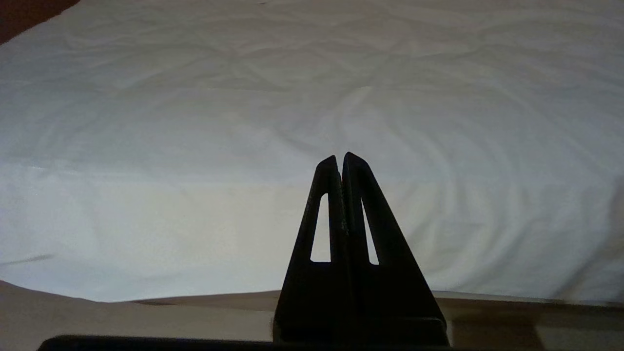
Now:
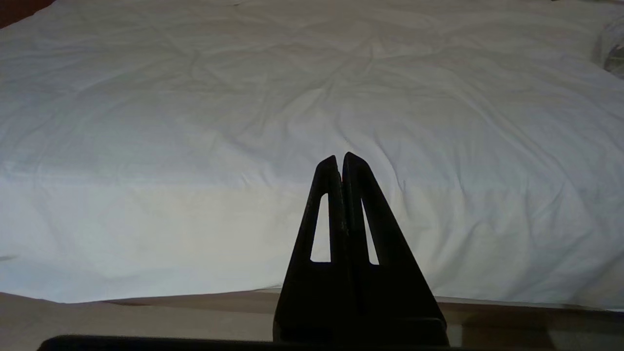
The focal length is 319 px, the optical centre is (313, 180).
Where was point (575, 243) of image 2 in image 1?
out of view
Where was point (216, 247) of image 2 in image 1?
[264, 246]
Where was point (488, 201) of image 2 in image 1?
[544, 198]
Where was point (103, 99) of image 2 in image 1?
[146, 96]
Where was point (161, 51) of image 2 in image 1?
[196, 50]
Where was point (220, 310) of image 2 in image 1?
[246, 310]
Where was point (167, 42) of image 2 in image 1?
[201, 40]
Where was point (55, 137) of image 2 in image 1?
[103, 135]
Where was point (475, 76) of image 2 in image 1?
[518, 74]
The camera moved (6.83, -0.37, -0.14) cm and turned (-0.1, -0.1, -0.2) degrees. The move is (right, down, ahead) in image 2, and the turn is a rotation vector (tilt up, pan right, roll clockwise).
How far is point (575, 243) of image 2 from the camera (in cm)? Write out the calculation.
Match in image 1: out of view, so can't triangulate
Estimated depth ≈ 39.2 cm
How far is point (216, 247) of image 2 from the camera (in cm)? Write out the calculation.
Match in image 1: (264, 246)
Lens distortion: small
Corrected for the turn = (264, 246) rotated by (0.1, 0.1, 0.2) degrees = (264, 245)
Parallax in x = 264 − 216 = 48 px
Pixels from centre = 264 − 313 = -49 px
Depth = (focal length × move right − pixels from centre × move ahead) / parallax = (319 × 6.83 − (-49) × (-0.14)) / 48 = (2178.77 − 6.86) / 48 = 2171.91 / 48 = 45.2 cm
